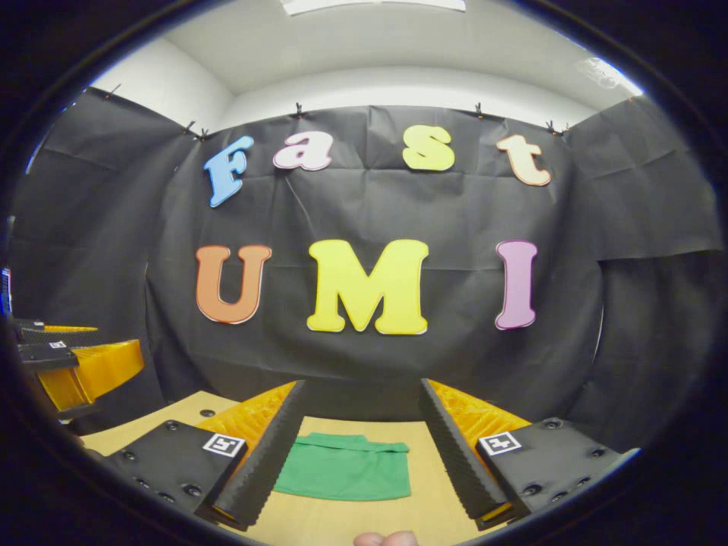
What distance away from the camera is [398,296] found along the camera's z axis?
0.688 m

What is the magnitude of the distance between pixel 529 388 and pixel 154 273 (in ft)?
4.851

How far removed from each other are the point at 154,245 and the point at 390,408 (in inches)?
43.18

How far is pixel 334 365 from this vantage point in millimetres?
668

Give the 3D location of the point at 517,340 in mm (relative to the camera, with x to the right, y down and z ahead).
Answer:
(487, 239, 631)

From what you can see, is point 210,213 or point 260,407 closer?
point 260,407

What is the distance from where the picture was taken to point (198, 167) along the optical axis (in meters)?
0.795

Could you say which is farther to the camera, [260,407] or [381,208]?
[381,208]

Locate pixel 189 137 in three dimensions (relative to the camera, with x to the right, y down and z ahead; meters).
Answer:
(-0.827, -0.745, 0.751)

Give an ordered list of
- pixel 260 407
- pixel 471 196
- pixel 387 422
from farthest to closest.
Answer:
1. pixel 471 196
2. pixel 387 422
3. pixel 260 407

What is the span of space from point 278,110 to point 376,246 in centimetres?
95.4

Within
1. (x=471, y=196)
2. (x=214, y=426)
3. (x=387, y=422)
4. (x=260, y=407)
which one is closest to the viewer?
(x=214, y=426)

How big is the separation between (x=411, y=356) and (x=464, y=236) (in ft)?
1.447

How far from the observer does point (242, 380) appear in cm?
67.4

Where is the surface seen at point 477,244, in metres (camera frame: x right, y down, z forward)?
(0.352, -0.102, 0.694)

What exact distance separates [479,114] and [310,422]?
5.067 ft

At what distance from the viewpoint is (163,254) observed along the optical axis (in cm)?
71.5

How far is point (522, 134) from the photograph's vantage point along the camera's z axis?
0.748 m

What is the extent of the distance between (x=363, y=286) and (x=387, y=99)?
974 mm

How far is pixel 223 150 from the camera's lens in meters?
0.824

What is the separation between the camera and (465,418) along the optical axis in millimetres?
85

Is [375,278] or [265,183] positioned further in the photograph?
[265,183]

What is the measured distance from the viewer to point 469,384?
0.637 m
